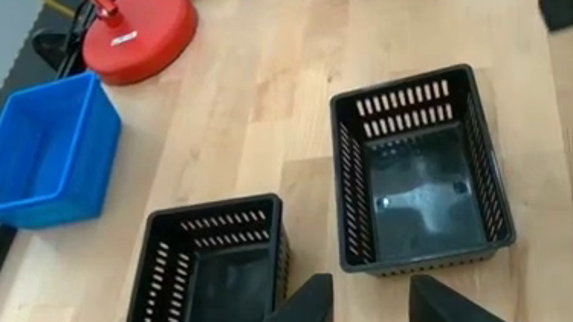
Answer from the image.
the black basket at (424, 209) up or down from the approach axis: down
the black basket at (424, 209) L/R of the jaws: right
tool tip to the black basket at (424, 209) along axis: 0.266 m
